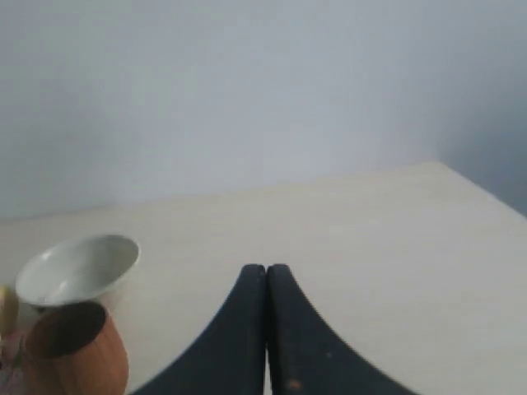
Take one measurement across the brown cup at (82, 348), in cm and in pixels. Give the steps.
True size: about 7.4 cm
Opposite edges: (23, 348), (123, 348)
Size in the image = 123 - 23 = 100 px
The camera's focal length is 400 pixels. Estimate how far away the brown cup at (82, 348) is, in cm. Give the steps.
Distance from the camera = focal length * true size / size in the image = 400 * 7.4 / 100 = 29.6 cm
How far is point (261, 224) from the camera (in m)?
0.581
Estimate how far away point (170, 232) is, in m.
0.582
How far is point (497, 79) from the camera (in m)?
0.685
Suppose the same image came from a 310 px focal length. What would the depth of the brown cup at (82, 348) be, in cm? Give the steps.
Distance from the camera = focal length * true size / size in the image = 310 * 7.4 / 100 = 22.9 cm
